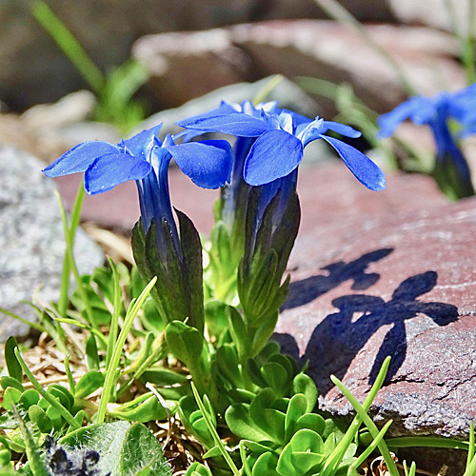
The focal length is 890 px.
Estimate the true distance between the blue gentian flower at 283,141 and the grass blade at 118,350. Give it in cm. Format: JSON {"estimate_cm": 3.1}
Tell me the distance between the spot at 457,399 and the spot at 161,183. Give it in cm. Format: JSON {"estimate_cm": 4.3}
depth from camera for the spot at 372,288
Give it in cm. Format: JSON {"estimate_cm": 12.4}
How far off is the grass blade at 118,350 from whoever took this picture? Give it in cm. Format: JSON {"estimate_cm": 10.4}
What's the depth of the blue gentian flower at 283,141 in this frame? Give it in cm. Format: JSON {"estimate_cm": 10.0}
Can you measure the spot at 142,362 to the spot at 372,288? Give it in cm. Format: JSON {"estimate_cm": 3.4}
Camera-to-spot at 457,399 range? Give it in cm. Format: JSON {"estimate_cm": 10.4}
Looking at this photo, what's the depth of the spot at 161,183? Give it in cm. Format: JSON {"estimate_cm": 10.5}
